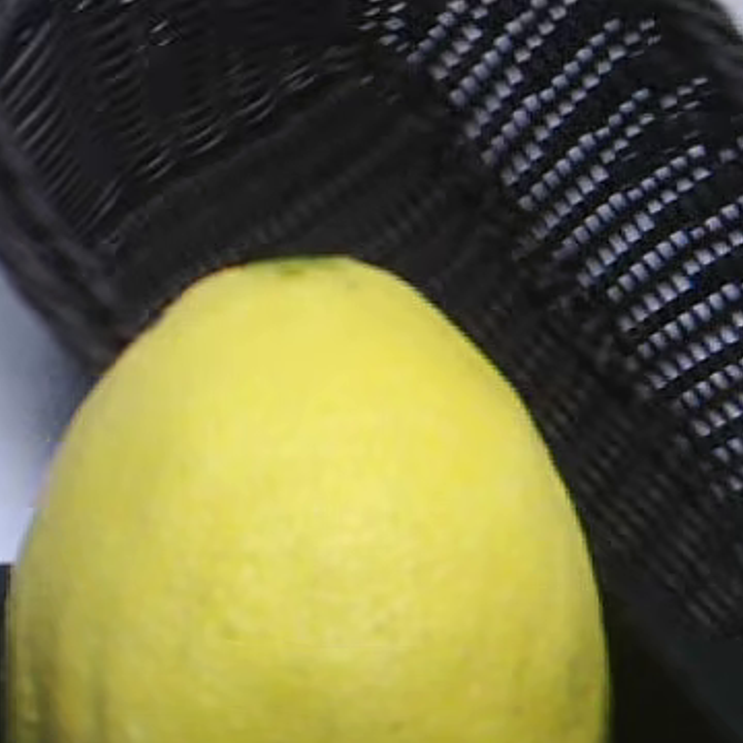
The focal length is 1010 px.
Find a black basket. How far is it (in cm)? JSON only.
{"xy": [572, 155], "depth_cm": 31.1}
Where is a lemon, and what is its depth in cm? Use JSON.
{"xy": [306, 675], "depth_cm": 8.1}
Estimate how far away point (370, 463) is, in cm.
8.7
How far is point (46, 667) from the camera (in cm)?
9.2
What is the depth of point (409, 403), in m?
0.092
